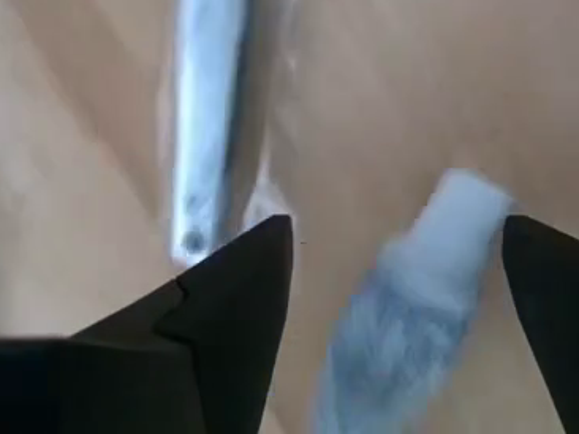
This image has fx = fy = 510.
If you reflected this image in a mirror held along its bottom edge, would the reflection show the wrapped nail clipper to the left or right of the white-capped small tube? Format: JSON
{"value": "left"}
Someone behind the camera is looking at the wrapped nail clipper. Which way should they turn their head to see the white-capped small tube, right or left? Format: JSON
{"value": "right"}
